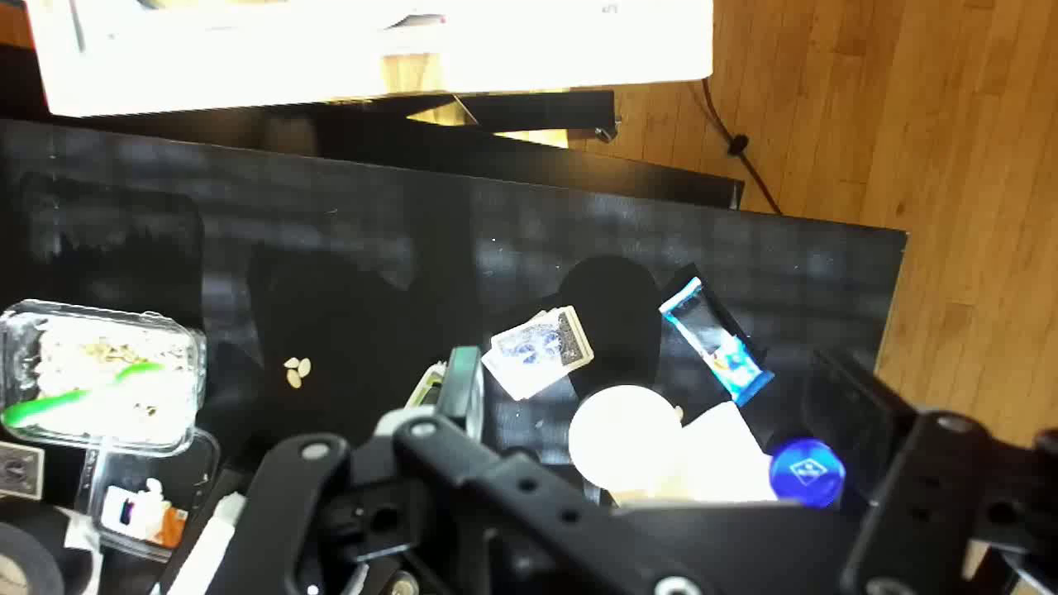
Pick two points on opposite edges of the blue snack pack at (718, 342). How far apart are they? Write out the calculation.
True size ≈ 14.1 cm
Edges: (676, 292), (758, 390)
Size in pixels = √((758 - 676)² + (390 - 292)²) = 128 px
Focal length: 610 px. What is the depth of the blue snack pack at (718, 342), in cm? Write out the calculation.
Distance = focal length × true size / size in pixels = 610 × 14.1 / 128 = 67.2 cm
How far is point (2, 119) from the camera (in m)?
0.628
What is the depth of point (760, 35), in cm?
126.6
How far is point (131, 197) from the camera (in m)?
0.639
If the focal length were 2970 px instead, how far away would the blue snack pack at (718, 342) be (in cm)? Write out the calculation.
Distance = focal length × true size / size in pixels = 2970 × 14.1 / 128 = 327.2 cm
